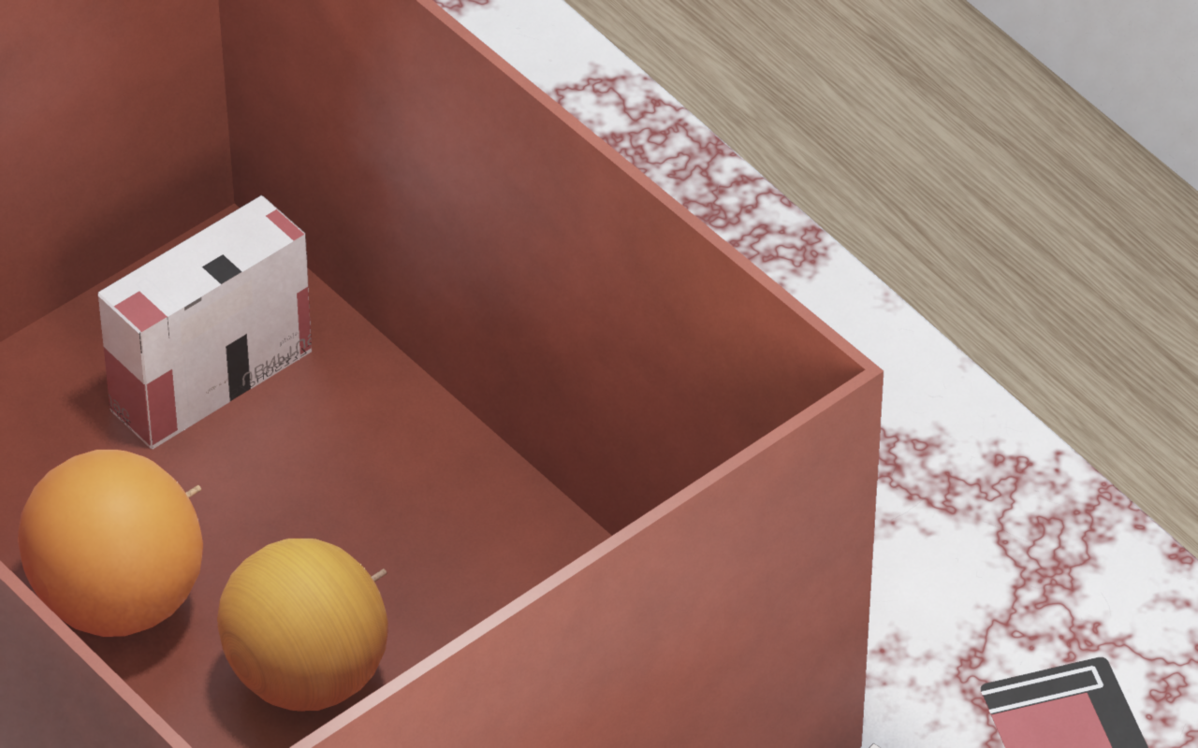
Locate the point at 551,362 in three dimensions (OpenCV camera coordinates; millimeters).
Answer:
(-19, -5, 2023)

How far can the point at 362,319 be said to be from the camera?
2.140 meters

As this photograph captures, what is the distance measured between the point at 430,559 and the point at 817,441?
275 mm

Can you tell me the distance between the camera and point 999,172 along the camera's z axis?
11.549ft

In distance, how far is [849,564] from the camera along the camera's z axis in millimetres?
1894

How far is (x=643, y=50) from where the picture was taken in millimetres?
3604

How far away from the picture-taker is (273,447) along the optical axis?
209.2cm

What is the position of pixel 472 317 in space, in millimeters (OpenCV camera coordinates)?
(-52, -23, 2059)

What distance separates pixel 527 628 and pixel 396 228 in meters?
0.350

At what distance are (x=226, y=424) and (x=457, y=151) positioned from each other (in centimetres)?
18.1

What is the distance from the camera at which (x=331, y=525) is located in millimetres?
2063

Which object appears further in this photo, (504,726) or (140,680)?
(140,680)

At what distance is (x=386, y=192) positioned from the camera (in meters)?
2.064

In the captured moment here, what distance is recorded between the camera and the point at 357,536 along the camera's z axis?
6.755ft

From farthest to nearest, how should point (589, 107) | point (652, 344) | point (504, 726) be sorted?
1. point (589, 107)
2. point (652, 344)
3. point (504, 726)

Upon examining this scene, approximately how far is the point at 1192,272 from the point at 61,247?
147.5cm

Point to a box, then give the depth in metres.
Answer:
(206, 322), 2.064 metres

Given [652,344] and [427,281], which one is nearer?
[652,344]
